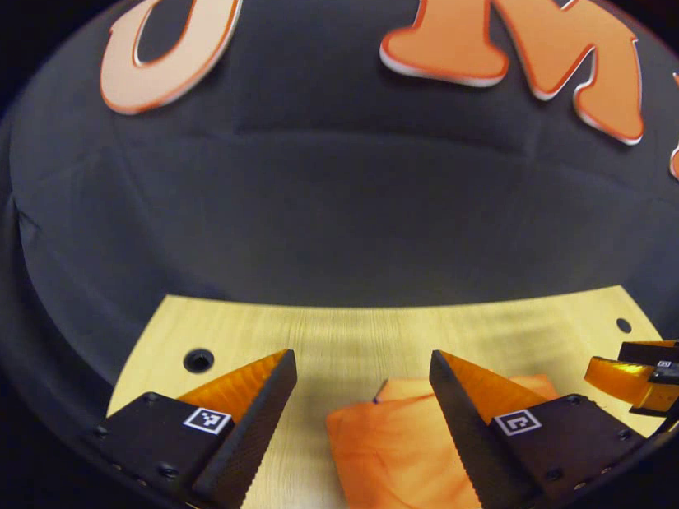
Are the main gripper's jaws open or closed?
Open

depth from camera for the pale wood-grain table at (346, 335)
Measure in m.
0.428 meters

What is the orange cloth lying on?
The light wooden table

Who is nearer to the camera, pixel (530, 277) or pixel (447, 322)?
pixel (530, 277)

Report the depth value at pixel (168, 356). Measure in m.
0.363 meters

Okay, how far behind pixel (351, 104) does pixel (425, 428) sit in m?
0.042 meters

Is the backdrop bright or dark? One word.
Dark

